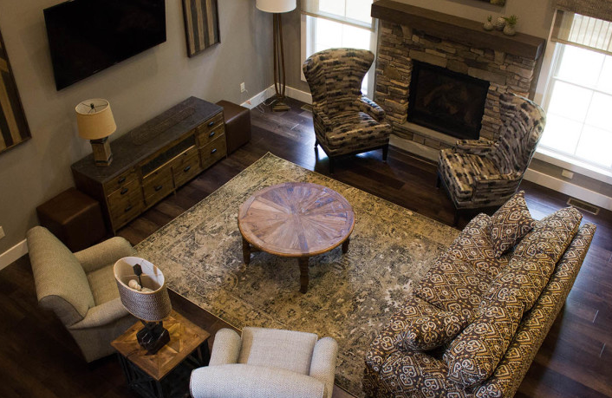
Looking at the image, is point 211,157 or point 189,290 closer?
point 189,290

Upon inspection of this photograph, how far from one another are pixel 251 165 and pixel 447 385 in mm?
3588

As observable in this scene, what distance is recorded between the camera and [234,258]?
5.11 metres

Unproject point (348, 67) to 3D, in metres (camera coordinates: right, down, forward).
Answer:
(0.48, -1.47, 6.30)

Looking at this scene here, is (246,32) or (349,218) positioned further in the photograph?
(246,32)

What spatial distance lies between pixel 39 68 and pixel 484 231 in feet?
12.9

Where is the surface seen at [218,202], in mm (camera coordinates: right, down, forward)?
(-892, 36, 5765)

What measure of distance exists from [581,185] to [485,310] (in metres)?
2.92

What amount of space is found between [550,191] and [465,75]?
1.53 m

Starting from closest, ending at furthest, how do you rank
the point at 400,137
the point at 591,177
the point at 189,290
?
the point at 189,290, the point at 591,177, the point at 400,137

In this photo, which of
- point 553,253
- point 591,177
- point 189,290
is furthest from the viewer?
point 591,177

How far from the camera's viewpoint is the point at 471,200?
5.42 metres

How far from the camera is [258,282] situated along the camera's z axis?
4884 mm

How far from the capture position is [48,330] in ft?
14.6

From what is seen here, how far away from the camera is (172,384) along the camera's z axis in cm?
386

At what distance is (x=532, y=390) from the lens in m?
4.06

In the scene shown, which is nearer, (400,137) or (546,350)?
(546,350)

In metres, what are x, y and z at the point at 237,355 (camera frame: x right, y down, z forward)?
(-0.45, 1.03, 3.70)

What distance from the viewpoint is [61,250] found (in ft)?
13.4

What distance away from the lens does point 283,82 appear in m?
7.27

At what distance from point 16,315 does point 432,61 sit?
4.70 m

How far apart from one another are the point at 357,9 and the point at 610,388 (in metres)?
4.60

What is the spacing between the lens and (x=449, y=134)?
645cm
